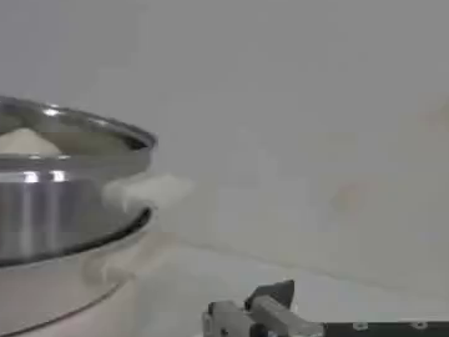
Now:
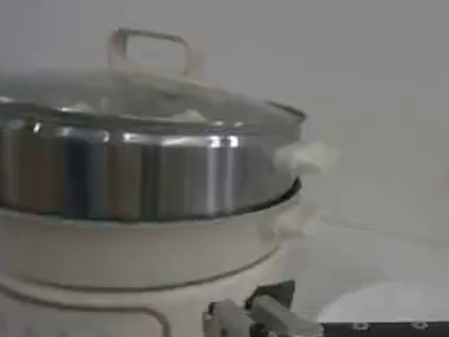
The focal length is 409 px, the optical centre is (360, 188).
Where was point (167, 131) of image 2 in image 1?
out of view
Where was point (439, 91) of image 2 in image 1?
[326, 118]
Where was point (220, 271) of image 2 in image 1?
[41, 319]
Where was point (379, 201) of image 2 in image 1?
[266, 225]
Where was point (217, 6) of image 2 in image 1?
[89, 13]
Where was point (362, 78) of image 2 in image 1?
[248, 100]
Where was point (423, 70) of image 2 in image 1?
[310, 96]
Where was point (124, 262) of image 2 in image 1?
out of view
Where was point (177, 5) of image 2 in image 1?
[40, 6]
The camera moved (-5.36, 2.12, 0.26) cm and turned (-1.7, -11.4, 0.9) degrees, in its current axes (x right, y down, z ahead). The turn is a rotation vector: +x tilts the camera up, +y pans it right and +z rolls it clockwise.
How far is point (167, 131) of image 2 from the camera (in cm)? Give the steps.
Match in image 1: out of view, so can't triangulate
Depth ≈ 28.0 cm
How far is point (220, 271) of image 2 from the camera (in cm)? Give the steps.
Match in image 1: (41, 319)
Lens distortion: too large to triangulate
Depth ≈ 33.4 cm
